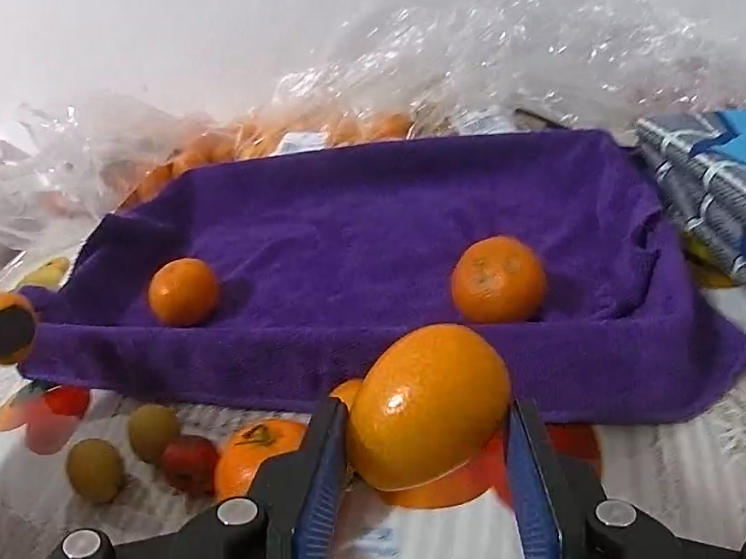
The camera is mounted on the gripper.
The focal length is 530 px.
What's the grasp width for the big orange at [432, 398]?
42mm
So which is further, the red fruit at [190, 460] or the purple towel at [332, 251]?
the purple towel
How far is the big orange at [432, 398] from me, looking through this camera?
109mm
